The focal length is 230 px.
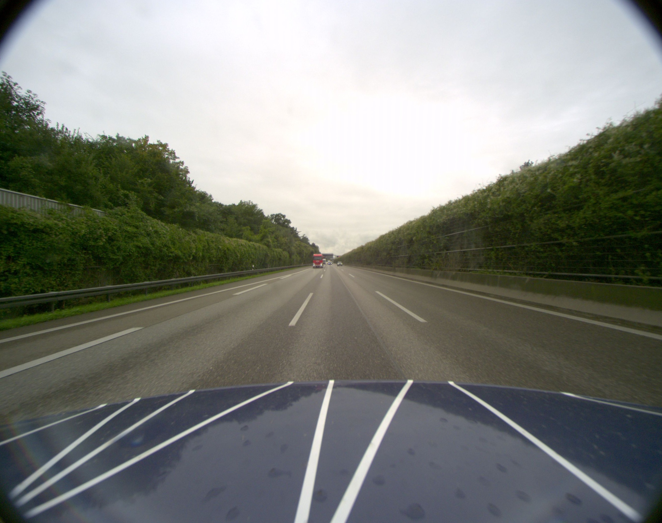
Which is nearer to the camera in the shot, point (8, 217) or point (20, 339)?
point (20, 339)

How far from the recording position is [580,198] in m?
6.31

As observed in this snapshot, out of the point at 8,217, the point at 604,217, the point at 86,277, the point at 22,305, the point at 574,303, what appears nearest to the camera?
the point at 604,217

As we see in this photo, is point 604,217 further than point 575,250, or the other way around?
point 575,250

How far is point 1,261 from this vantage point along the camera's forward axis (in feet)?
24.6

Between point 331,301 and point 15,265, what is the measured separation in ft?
36.2

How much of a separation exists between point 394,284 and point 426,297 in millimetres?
5668

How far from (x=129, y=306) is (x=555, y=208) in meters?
16.3

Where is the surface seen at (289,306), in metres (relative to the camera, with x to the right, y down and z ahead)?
(-1.64, 1.62, 8.88)

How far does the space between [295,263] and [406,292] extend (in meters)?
58.4

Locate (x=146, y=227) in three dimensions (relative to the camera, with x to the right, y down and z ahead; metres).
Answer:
(-10.83, -2.12, 13.57)

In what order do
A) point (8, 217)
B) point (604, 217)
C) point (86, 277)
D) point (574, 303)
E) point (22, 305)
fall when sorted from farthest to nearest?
point (86, 277) → point (8, 217) → point (22, 305) → point (574, 303) → point (604, 217)

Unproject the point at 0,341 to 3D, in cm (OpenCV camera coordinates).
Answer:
(-807, 188, 565)

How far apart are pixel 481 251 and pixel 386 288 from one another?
517cm

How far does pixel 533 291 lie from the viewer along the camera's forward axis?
733 cm

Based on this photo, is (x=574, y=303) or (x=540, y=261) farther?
(x=540, y=261)

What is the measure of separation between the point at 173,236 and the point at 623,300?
20.2 m

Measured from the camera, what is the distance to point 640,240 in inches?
205

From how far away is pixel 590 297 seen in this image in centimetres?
576

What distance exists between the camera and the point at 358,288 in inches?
563

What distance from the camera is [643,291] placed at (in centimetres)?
527

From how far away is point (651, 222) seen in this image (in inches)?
202

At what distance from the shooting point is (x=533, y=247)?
8083mm
